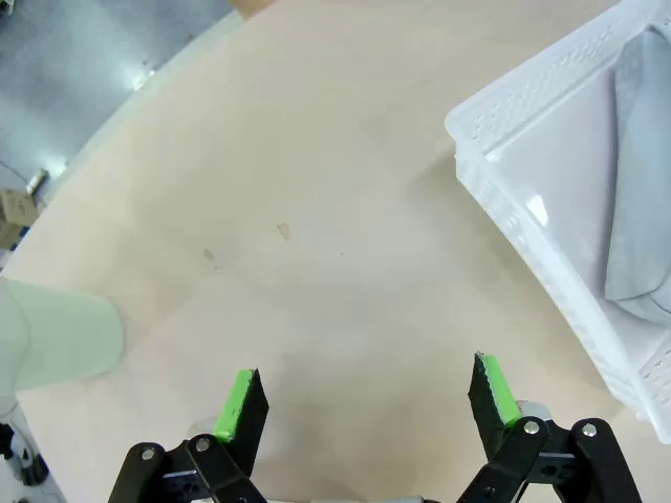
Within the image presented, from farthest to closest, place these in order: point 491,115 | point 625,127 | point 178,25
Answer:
point 178,25
point 625,127
point 491,115

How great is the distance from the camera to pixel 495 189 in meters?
0.172

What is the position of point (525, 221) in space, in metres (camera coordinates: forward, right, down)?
(0.160, 0.087, -0.016)

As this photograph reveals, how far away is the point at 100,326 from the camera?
0.828ft

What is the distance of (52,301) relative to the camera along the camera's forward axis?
20.7 cm

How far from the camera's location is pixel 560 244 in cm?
22.1

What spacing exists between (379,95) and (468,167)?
0.343ft

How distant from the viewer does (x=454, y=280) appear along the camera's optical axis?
0.767 ft

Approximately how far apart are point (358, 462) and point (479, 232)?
0.567ft

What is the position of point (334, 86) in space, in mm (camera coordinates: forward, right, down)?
(268, -1, -129)

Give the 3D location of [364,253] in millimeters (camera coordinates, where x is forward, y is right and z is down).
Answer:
(247, 18, -3)

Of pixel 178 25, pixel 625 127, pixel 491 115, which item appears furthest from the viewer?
pixel 178 25

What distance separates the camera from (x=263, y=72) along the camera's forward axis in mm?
281

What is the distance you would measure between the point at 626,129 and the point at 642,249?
0.094m

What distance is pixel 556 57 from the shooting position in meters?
0.169

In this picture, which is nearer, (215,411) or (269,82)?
(215,411)

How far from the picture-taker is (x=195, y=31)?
1.368m

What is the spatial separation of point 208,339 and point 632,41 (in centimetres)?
39.2

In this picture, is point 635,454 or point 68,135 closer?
point 635,454

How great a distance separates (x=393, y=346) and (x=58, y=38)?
178.7 cm

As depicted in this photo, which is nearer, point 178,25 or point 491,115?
point 491,115

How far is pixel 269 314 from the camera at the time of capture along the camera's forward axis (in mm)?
254

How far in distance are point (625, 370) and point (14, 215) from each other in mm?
2068
